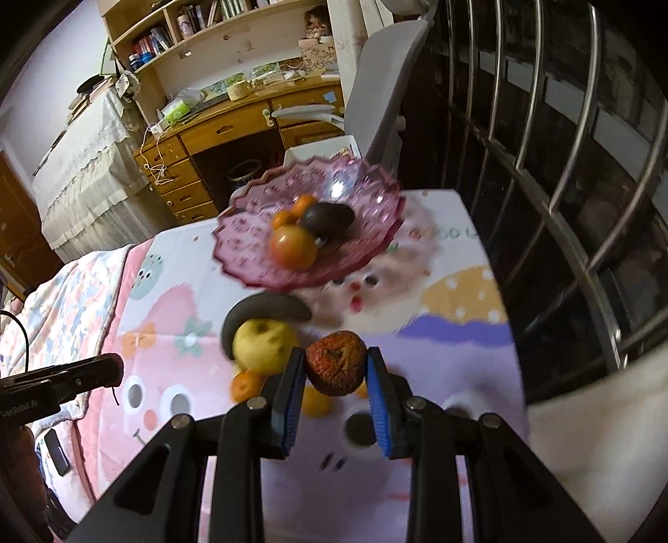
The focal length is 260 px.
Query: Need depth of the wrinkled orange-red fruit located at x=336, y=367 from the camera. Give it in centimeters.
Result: 10.7
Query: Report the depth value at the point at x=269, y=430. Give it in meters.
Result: 0.072
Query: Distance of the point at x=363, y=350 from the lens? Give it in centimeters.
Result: 11.5
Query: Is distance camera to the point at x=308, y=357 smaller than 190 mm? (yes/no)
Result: yes
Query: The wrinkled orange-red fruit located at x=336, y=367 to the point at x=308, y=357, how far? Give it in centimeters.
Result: 1.5
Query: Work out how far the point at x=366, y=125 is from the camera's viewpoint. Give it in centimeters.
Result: 49.9
